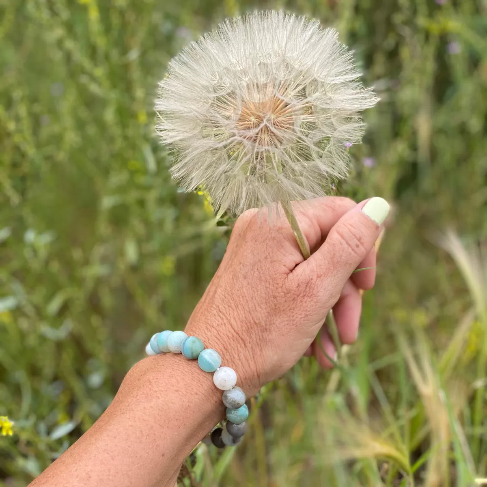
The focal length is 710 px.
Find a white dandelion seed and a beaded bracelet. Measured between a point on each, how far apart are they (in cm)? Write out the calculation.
White dandelion seed: pixel (262, 110), depth: about 31.8 cm
Beaded bracelet: pixel (218, 378), depth: about 32.8 cm
Gap across the image: about 12.4 cm
Depth gap = 32.8 - 31.8 = 1.0 cm
Straight-line distance = sqrt(gap across the image^2 + depth gap^2) = sqrt(12.4^2 + 1.0^2) = 12.4 cm
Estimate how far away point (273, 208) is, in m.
0.327
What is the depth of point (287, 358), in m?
0.350
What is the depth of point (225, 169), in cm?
32.2
